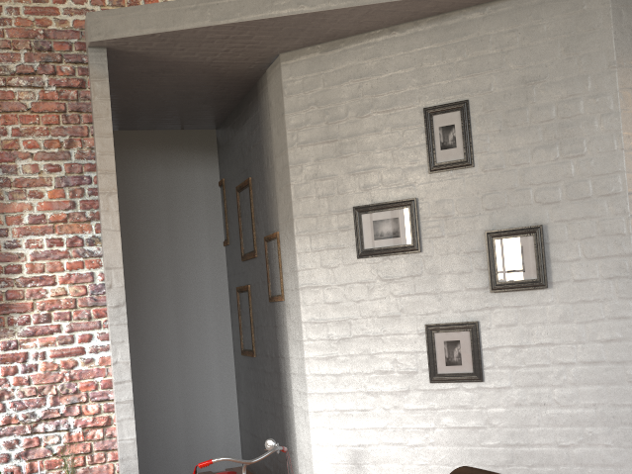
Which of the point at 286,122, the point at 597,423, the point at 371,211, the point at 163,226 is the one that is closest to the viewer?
the point at 597,423

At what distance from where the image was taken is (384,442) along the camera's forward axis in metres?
5.16

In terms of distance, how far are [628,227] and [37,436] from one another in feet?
11.4

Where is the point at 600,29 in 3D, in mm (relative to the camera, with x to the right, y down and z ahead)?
(1488, -1085, 4547)

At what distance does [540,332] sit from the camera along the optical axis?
4.67 m

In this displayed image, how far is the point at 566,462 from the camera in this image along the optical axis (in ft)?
15.0

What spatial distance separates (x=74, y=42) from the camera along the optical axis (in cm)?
534

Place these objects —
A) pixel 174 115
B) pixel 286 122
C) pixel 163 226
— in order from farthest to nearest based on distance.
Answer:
pixel 163 226, pixel 174 115, pixel 286 122

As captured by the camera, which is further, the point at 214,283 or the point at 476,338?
the point at 214,283

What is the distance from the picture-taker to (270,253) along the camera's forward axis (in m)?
6.22

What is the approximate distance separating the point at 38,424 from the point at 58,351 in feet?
1.39

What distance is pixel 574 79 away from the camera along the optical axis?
4613mm

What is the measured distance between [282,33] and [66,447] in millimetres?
2705

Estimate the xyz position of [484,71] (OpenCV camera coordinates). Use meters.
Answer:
(0.94, -0.92, 4.88)

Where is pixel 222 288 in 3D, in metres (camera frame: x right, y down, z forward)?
(-0.82, 0.45, 7.71)

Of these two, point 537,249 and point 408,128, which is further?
point 408,128

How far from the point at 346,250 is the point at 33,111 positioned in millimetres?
1991

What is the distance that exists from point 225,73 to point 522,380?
287cm

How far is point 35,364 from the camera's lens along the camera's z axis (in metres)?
5.10

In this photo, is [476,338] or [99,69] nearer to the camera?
[476,338]

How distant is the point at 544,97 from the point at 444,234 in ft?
3.06

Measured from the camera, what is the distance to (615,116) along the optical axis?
4494 millimetres

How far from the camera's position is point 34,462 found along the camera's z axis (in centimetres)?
505
